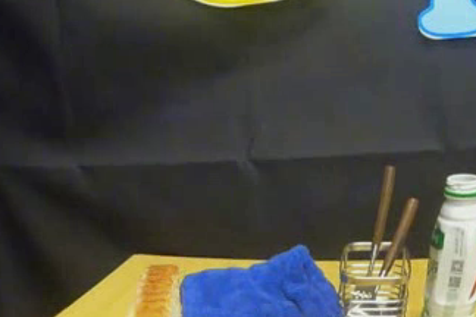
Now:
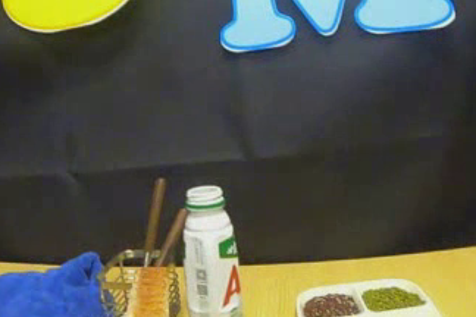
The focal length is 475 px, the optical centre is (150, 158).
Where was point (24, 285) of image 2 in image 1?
[233, 282]
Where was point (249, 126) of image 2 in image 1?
[446, 117]
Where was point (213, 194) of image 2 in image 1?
[473, 183]
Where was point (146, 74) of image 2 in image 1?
[342, 56]
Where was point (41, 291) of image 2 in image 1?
[257, 289]
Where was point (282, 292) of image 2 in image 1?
out of view
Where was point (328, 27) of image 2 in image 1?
out of view
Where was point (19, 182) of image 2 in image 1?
[191, 171]
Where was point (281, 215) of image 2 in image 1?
hidden
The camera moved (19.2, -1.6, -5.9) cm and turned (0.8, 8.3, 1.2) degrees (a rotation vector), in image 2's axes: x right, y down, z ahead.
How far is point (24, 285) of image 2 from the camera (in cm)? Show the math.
Same point in image 1: (233, 282)
Lens distortion: too large to triangulate
Estimated depth ≈ 58.2 cm
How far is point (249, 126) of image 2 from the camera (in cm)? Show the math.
Same point in image 1: (446, 117)
Lens distortion: too large to triangulate
Estimated depth ≈ 70.9 cm
